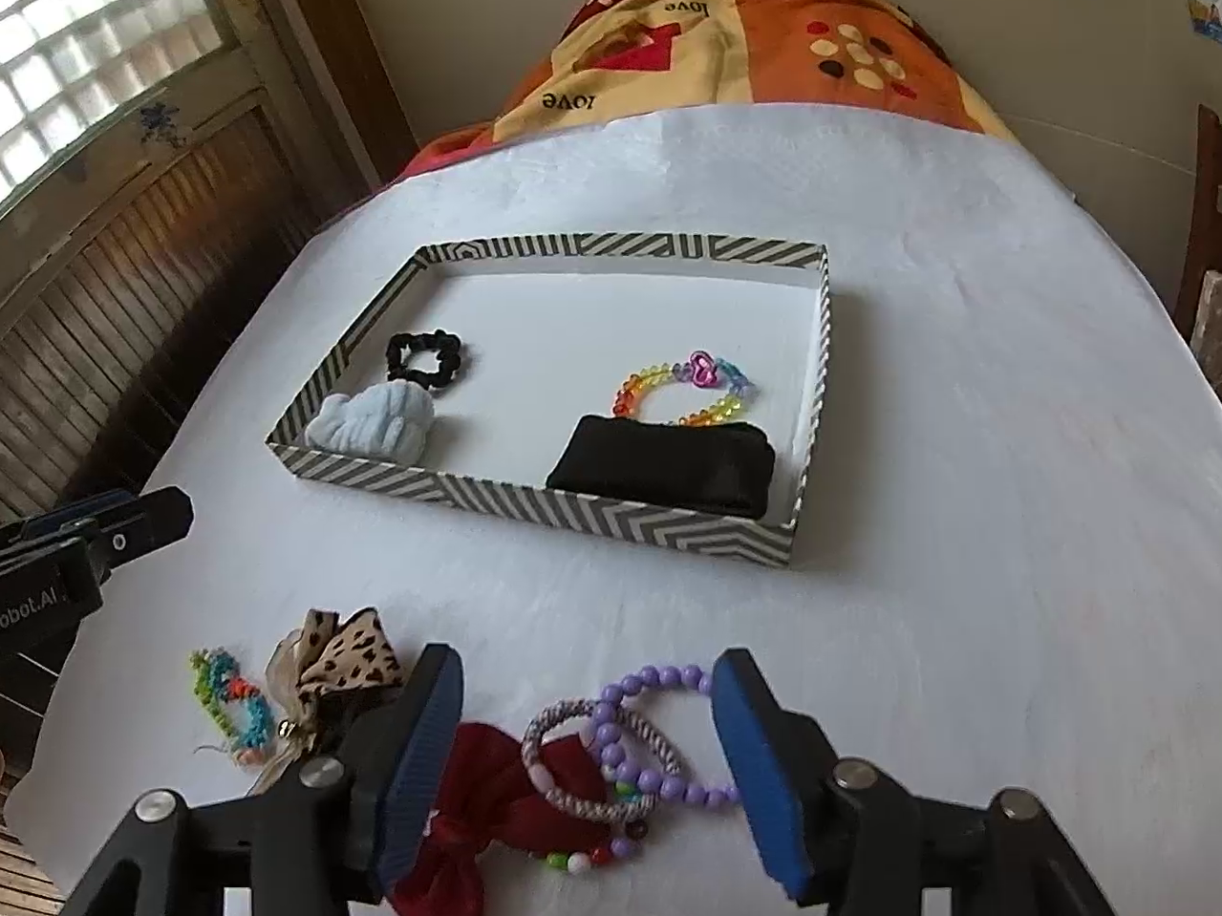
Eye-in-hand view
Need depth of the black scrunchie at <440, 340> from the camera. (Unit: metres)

0.396

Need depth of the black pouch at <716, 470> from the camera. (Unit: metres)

0.265

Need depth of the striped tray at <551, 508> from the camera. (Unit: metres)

0.284

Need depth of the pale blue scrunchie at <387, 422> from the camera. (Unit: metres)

0.331

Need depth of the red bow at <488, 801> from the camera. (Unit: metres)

0.206

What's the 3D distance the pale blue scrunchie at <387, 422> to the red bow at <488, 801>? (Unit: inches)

8.7

